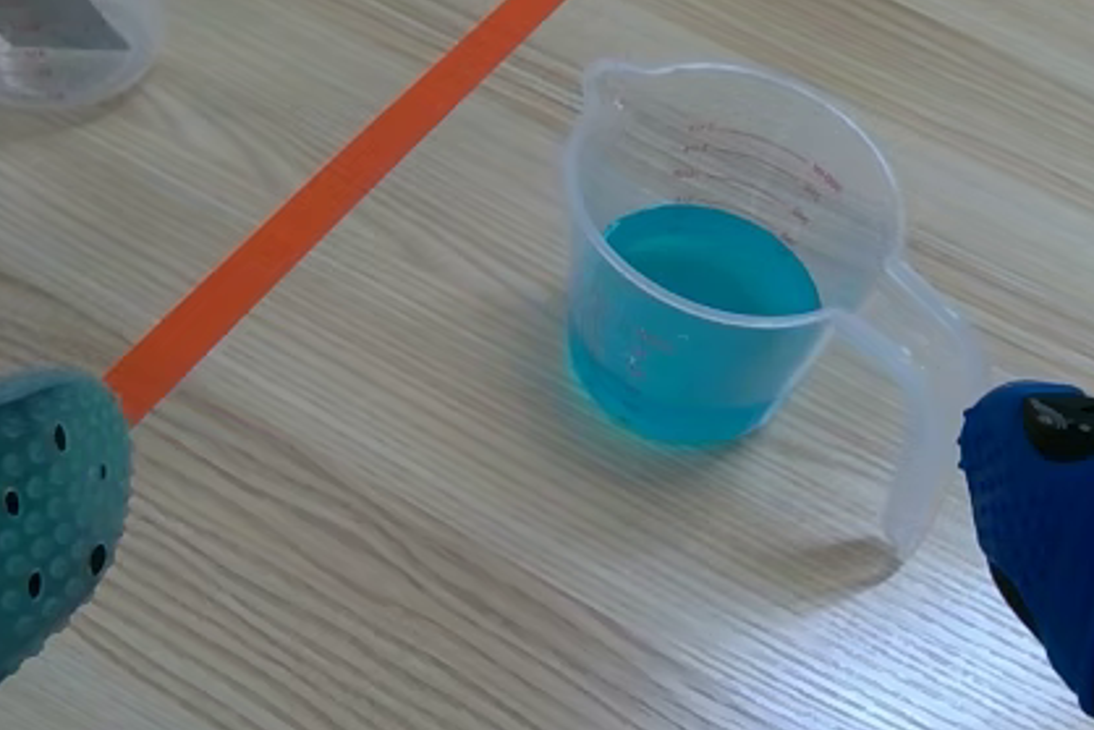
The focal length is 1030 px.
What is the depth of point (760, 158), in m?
0.318
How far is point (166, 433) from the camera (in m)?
0.307
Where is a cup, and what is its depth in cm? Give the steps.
Pixel: (734, 208)
Opposite edges: (690, 442), (845, 113)
Size in pixels = sqrt((845 - 690)^2 + (442 - 113)^2) = 364 px
Physical size: about 10.7 cm
Distance = focal length * physical size / size in pixels = 1030 * 10.7 / 364 = 30.3 cm
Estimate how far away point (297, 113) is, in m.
0.383
